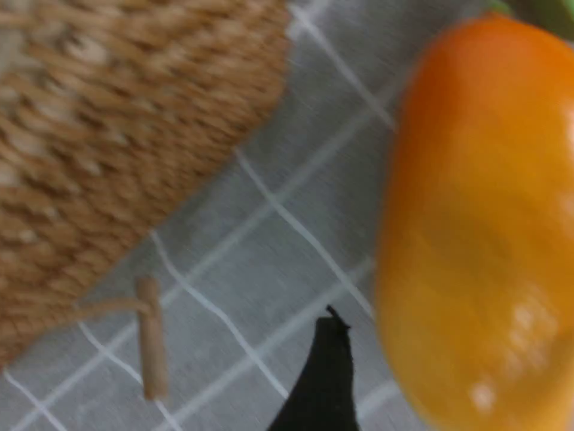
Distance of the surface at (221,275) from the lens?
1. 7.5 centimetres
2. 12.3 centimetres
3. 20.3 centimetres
3
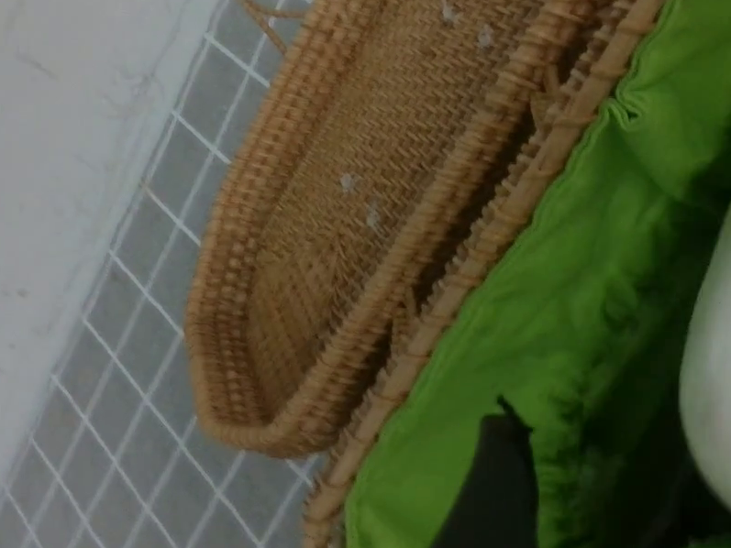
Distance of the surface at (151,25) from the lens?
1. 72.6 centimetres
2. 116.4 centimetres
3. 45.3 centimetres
3
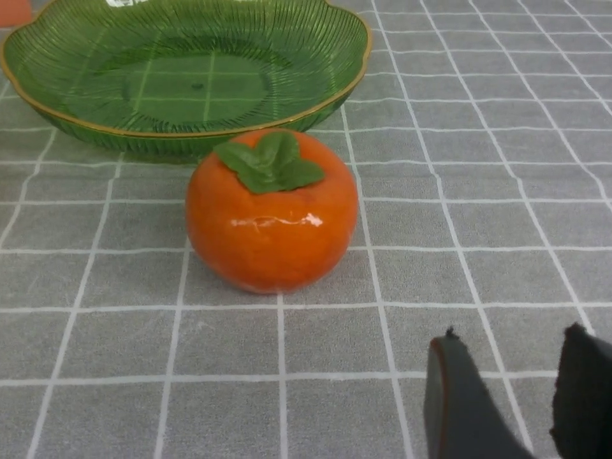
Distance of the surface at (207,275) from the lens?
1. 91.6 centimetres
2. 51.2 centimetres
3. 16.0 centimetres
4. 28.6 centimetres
4
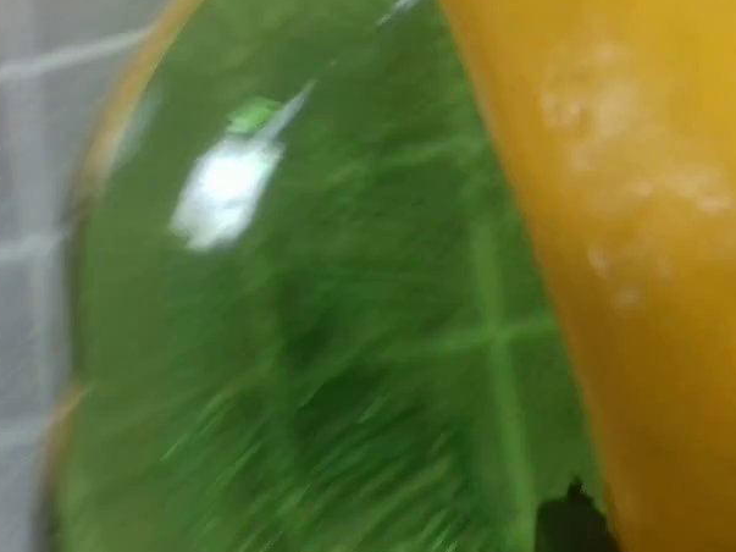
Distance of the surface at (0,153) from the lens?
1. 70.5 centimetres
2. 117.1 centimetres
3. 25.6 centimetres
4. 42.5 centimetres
3
